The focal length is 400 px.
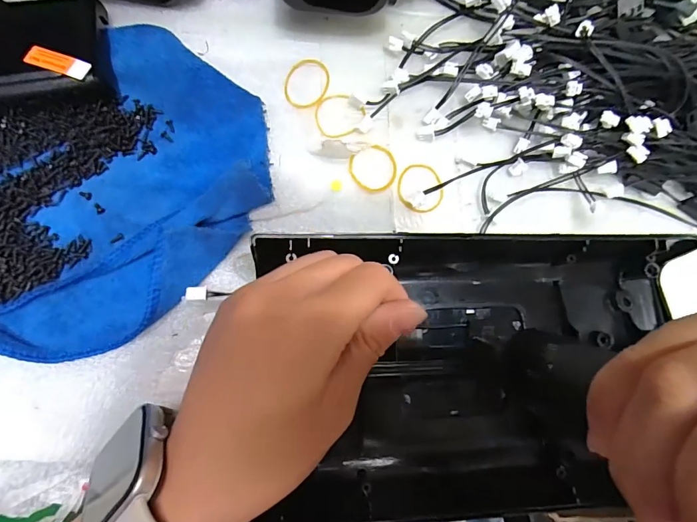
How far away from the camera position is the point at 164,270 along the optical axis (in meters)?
0.206

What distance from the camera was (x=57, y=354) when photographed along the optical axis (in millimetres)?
206

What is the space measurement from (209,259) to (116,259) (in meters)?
0.048

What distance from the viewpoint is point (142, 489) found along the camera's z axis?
0.461 feet

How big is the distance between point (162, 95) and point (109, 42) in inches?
1.60

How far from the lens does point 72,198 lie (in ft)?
0.711

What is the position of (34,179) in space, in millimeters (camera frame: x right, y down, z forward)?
(-165, -43, 212)

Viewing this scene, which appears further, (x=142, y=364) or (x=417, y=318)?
(x=142, y=364)

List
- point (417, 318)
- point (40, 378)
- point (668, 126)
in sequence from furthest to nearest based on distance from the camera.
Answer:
point (668, 126)
point (40, 378)
point (417, 318)

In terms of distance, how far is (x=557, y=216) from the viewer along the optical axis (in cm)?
25.8

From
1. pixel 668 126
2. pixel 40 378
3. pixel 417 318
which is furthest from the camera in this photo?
pixel 668 126

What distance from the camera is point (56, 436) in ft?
0.672

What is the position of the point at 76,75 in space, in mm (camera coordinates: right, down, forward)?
(-132, -90, 195)

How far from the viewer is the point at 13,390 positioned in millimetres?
206

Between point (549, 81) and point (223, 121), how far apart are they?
0.657 feet

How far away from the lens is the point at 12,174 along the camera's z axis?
21.2 centimetres

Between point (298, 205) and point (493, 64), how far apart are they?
0.152 metres

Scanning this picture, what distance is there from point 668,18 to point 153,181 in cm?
35.3

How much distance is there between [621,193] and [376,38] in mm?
180

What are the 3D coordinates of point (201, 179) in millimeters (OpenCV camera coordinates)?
(-81, -45, 222)

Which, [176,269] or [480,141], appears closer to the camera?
[176,269]

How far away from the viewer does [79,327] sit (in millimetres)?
211

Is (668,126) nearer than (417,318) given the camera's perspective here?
No
